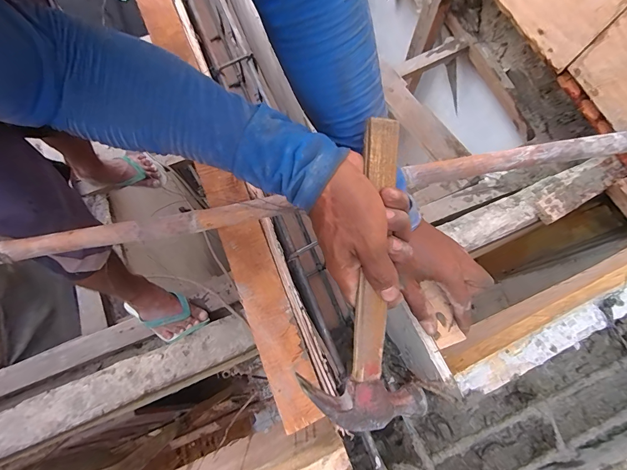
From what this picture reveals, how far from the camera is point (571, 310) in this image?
0.408 meters

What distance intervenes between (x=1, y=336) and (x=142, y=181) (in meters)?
0.624

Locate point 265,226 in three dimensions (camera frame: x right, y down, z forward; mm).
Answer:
(-63, -11, 444)

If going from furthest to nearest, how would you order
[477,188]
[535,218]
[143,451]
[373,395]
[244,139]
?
[143,451] → [477,188] → [535,218] → [373,395] → [244,139]

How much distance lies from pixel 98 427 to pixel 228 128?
2.215 meters

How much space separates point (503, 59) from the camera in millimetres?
1268

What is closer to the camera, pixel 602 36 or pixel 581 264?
pixel 602 36

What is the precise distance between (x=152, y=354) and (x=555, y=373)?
81.1 centimetres

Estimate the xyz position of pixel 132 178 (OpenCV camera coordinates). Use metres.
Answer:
(-0.602, -0.188, 1.126)

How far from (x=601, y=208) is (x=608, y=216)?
1.51 inches

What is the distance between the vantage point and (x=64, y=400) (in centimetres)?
78.3

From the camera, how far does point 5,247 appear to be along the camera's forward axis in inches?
16.63

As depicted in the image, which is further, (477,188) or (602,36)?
(477,188)

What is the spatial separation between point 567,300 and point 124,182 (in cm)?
120.0

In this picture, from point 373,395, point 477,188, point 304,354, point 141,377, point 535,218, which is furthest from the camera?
point 477,188

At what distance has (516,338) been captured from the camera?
0.405m

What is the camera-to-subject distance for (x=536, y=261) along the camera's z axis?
127.1 centimetres

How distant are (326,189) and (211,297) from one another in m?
0.791

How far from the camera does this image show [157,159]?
1172 mm

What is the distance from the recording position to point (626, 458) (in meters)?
0.376

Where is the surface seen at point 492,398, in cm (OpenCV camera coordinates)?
(24.4, 22.3, 46.1)

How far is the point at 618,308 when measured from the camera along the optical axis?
0.405m

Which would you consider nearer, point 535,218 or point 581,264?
point 535,218
